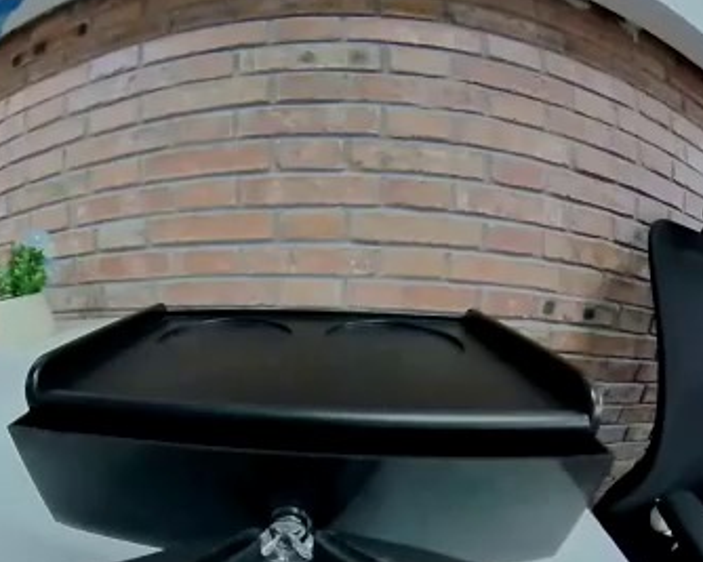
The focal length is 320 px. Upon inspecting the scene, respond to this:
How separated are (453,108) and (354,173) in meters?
0.214

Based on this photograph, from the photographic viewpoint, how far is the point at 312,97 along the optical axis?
1.816 ft

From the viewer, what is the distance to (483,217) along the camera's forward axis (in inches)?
23.51

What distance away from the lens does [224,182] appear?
556 millimetres

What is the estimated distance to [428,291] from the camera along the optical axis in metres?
0.606

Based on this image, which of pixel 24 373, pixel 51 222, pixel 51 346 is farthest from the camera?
pixel 51 222

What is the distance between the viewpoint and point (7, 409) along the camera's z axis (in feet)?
0.641

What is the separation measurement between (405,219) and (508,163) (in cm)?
22.3

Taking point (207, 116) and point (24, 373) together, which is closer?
point (24, 373)

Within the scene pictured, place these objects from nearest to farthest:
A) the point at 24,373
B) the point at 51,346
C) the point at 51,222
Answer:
the point at 24,373, the point at 51,346, the point at 51,222

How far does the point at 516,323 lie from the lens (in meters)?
0.626

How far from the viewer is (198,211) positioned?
1.833ft

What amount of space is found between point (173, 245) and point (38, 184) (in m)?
0.371

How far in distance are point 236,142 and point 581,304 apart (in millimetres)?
732

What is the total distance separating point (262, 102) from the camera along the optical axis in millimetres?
547

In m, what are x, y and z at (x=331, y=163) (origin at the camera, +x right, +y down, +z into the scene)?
(-0.030, -0.204, 0.568)

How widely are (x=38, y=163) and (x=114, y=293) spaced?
355 mm

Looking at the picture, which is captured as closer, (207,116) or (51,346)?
(51,346)

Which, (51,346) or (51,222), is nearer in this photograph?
(51,346)

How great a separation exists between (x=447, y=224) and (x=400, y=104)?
0.221 metres

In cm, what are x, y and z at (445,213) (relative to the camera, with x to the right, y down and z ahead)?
(16.5, -12.2, 59.2)

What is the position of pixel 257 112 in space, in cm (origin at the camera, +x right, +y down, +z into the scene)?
(-15.1, -30.2, 54.8)

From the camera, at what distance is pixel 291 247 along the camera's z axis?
57.9 centimetres
